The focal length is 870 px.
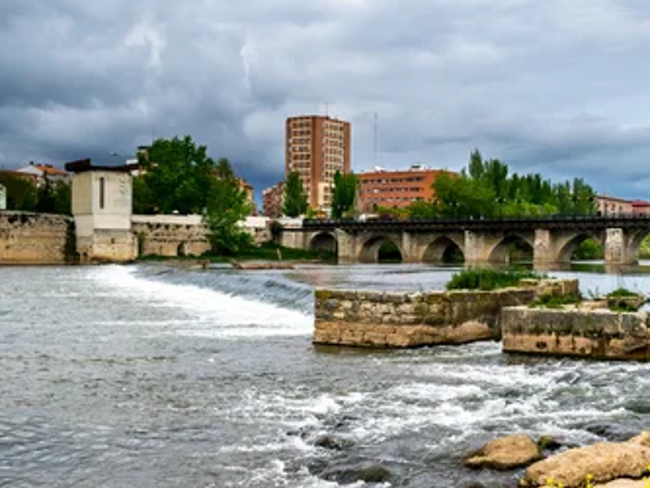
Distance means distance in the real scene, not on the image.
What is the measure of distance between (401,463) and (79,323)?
1935cm

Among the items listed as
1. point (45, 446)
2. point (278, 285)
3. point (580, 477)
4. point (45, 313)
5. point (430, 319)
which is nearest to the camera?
point (580, 477)

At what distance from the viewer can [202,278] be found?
49318 mm

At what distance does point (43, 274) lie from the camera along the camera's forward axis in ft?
220

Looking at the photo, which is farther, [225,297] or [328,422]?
[225,297]

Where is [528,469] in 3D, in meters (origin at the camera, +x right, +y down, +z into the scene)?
(2.12, 2.36, 8.95)

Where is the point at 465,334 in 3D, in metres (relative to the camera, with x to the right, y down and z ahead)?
(3.22, 2.08, 19.67)

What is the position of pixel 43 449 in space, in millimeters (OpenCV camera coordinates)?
(-3519, 2586, 10978)

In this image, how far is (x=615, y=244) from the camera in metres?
76.8

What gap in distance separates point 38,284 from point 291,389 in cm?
4058

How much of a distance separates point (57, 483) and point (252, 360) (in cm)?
889

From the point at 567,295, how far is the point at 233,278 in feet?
89.6

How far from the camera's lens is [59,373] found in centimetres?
1718

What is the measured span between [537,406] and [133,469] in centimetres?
595

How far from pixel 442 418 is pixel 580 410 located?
209 cm

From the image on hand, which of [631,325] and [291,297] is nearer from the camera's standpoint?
[631,325]

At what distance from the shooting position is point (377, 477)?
9315 millimetres

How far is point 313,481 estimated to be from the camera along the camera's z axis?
9.29m

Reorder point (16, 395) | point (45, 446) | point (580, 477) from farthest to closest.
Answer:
point (16, 395), point (45, 446), point (580, 477)

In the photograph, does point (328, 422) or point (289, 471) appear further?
point (328, 422)

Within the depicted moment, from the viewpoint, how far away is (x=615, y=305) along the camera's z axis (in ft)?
64.3

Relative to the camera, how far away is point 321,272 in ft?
213

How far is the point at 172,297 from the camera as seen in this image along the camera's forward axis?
38.6 metres
